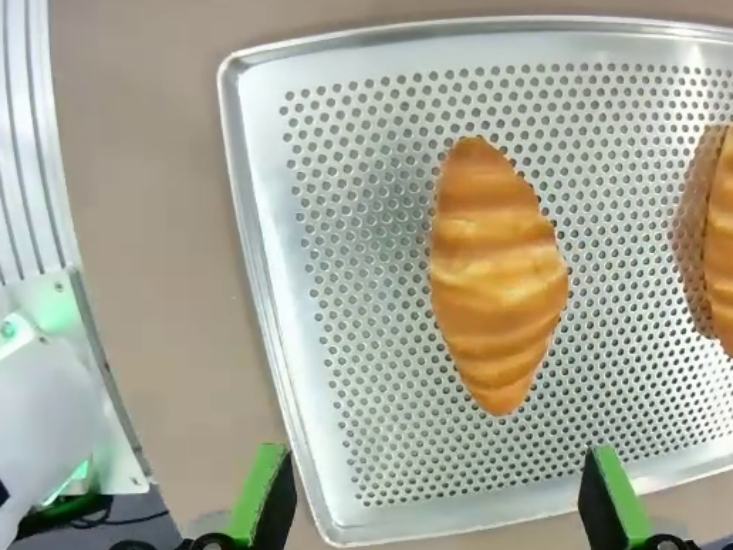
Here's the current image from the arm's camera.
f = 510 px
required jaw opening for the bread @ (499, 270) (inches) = 2.6
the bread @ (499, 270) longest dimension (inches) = 5.4
